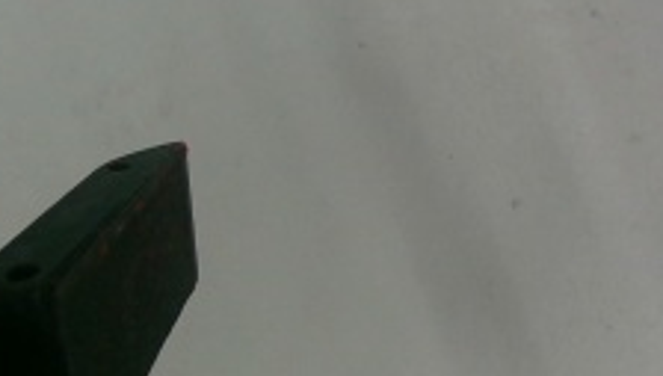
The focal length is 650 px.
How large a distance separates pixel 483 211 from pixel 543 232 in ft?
0.055

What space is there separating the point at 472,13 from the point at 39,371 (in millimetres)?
132

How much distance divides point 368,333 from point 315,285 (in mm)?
20

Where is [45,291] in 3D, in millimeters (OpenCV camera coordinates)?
(-27, 10, 66)

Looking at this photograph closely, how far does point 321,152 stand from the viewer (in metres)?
0.177

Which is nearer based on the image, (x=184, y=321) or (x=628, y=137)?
(x=628, y=137)

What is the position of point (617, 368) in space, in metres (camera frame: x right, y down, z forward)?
(0.078, 0.049, 0.173)

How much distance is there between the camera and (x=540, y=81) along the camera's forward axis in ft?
0.534

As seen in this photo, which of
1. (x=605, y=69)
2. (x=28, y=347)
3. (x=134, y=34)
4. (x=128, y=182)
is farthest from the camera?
(x=134, y=34)

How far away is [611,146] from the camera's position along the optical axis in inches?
6.39

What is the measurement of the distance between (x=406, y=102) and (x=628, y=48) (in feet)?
0.194

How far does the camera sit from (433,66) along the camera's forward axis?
0.167 m

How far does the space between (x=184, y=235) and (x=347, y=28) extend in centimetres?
9.0

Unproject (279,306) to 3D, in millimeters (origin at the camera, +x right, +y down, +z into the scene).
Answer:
(-14, 33, 188)

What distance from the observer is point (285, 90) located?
17.6 cm

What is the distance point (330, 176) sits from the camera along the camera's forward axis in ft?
0.584

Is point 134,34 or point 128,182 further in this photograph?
point 134,34

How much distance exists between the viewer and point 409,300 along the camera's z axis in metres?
0.180

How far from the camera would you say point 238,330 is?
191 millimetres

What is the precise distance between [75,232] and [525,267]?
128mm

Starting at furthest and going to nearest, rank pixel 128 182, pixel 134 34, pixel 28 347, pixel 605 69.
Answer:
pixel 134 34 > pixel 605 69 > pixel 128 182 > pixel 28 347

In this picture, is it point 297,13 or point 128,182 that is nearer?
point 128,182

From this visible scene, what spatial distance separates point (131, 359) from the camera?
0.083 m
